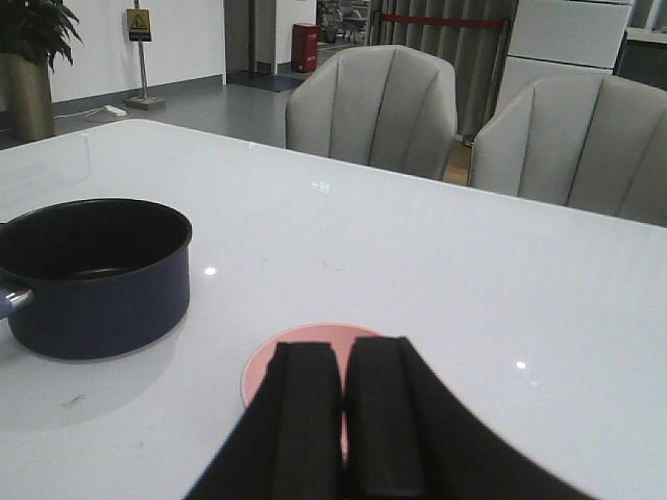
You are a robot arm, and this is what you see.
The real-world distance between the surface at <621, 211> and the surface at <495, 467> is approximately 129.9 centimetres.
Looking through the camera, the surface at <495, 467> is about 7.2 centimetres away.
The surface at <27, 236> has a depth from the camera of 49.1 centimetres.
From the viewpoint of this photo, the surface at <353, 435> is 8.7 centimetres away.
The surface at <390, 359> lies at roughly 10.6 centimetres from the camera.
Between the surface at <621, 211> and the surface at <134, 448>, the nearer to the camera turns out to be the surface at <134, 448>.
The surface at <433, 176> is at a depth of 131.9 centimetres.
